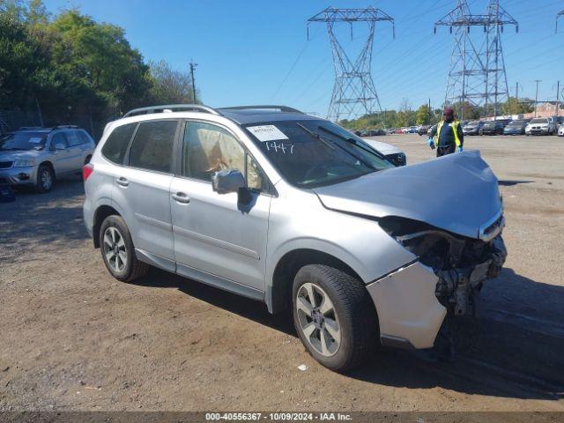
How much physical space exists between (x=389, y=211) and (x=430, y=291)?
1.82ft

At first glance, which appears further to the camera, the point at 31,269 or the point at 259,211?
the point at 31,269

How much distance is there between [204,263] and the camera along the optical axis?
4.41 meters

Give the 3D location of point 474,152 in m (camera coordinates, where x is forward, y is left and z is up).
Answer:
(4.64, -1.78, 0.54)

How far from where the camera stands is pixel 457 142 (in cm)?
1073

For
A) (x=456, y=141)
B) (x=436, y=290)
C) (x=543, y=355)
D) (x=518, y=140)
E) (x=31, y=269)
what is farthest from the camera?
(x=518, y=140)

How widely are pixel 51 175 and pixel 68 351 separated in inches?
418

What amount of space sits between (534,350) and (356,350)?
4.91 ft

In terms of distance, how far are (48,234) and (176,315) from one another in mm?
4337

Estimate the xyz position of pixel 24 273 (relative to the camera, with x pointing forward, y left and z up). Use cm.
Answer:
(605, 311, -75)

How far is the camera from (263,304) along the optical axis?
16.2ft

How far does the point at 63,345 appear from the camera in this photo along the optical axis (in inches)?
164

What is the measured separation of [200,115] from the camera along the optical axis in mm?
4641

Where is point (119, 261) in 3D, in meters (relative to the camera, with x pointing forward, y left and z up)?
(5.56, 1.80, -0.55)

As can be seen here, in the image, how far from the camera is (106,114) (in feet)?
110

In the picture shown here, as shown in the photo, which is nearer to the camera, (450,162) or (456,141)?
(450,162)

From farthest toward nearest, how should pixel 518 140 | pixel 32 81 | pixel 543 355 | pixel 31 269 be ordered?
1. pixel 518 140
2. pixel 32 81
3. pixel 31 269
4. pixel 543 355

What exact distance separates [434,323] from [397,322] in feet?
0.76

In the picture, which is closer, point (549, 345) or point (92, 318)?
point (549, 345)

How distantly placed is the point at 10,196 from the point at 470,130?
168 ft

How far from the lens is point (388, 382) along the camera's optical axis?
3447mm

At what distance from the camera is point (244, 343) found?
4113 millimetres

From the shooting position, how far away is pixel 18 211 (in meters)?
10.2
